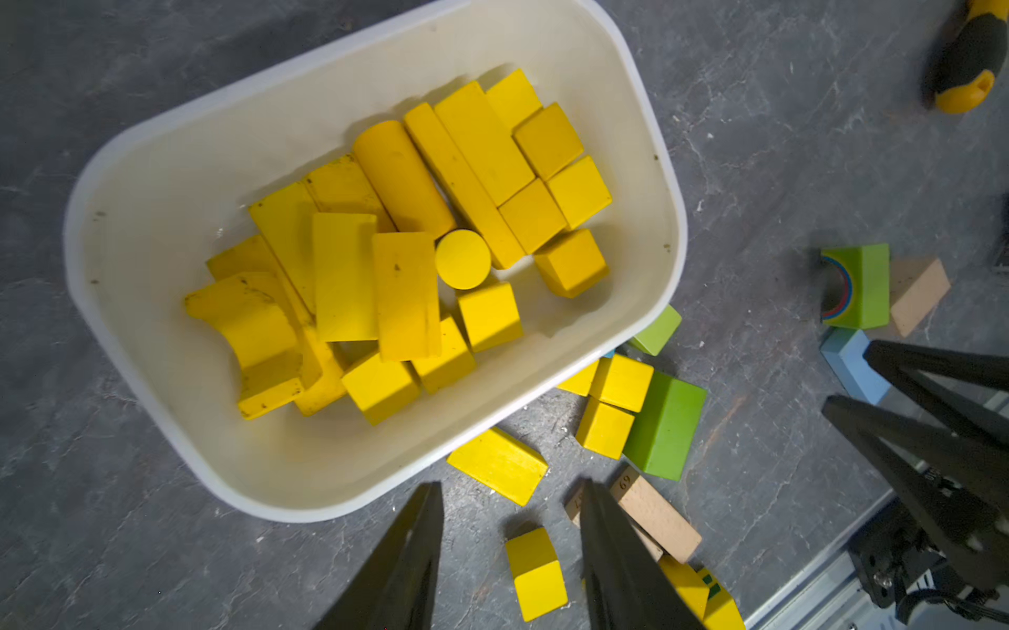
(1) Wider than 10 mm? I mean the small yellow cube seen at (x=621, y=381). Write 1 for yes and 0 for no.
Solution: 1
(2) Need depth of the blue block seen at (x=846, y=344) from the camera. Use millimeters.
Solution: 275 mm.
